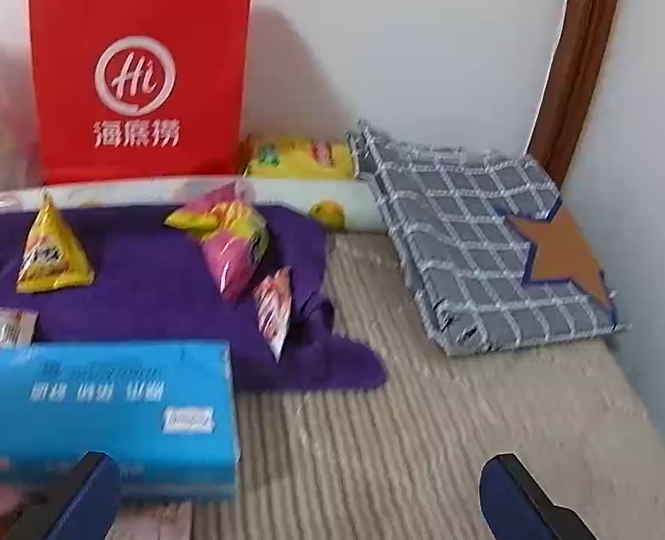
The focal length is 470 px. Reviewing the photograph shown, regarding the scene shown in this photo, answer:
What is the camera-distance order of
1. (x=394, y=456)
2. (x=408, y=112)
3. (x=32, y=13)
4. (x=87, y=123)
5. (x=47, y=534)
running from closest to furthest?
(x=47, y=534) → (x=394, y=456) → (x=32, y=13) → (x=87, y=123) → (x=408, y=112)

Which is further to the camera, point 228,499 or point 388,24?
point 388,24

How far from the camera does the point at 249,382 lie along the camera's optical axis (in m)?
0.314

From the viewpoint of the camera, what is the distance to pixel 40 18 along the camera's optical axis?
349mm

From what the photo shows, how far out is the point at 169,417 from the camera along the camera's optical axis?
224mm

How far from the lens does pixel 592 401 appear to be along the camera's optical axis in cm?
37.2

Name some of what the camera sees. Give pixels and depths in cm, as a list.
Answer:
- red paper bag (142, 76): 41.8 cm
- blue tissue pack (108, 409): 21.9 cm
- yellow triangular snack (49, 251): 35.4 cm
- folded checked cloth (484, 242): 48.5 cm
- pink stick pack (275, 310): 31.0 cm
- pink-yellow bag (233, 235): 37.6 cm

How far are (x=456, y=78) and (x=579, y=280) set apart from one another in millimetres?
332

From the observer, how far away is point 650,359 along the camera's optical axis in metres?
0.491

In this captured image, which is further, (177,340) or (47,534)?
(177,340)

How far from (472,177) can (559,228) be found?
126mm

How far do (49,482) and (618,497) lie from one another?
1.315 feet

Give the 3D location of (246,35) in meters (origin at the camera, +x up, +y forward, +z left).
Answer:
(0.232, 0.409, 0.079)

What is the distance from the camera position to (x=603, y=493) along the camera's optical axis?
290 millimetres

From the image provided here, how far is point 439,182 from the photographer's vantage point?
542 mm

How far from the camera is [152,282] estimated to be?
0.393 metres

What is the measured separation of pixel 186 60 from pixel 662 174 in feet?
1.863

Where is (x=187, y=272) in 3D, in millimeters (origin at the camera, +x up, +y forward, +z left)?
(0, 410, 131)
